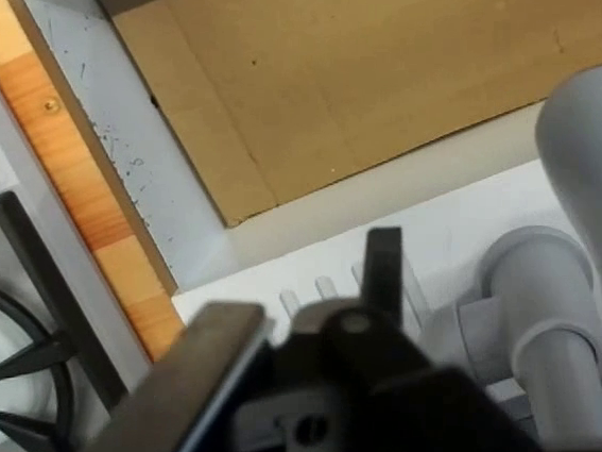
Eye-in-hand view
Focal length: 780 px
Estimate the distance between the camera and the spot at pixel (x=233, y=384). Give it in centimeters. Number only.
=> 11.0
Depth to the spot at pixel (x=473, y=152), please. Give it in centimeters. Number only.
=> 37.2
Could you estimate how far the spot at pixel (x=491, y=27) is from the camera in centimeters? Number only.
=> 39.0
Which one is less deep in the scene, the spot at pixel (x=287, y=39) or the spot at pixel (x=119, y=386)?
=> spot at pixel (x=119, y=386)
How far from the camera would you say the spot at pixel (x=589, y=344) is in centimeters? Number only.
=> 25.4
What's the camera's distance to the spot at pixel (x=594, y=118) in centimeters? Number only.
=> 17.2
